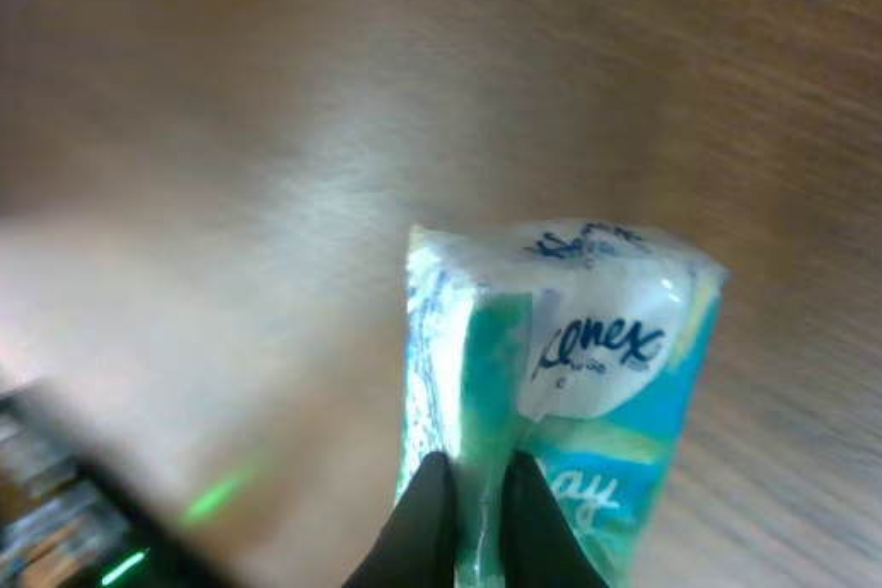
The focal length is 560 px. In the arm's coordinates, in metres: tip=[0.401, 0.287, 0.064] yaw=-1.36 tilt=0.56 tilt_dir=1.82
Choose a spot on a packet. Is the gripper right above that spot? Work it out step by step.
Packet: at (563, 307)
Where the gripper would land: (611, 316)
Gap right in the image ≈ 0.012 m (measured parallel to the ground, though from here the point appears left of the landing spot)
Gap up in the image ≈ 0.036 m
Image right, in the arm's axes = (cos(yaw), sin(yaw)) = (cos(-1.36), sin(-1.36)) = (0.209, -0.978)
Image up, in the arm's axes = (-sin(yaw), cos(yaw)) = (0.978, 0.209)
Move = gap right * image right + gap up * image up = 0.012 * (0.209, -0.978) + 0.036 * (0.978, 0.209) = (0.038, -0.004) m
Target = tip + move = (0.401, 0.287) + (0.038, -0.004) = (0.439, 0.283) m
Distance to move = sqrt(0.038^2 + (-0.004)^2) = 0.038 m
Lined up (within 0.02 m)? 0.038 >= 0.02, so no
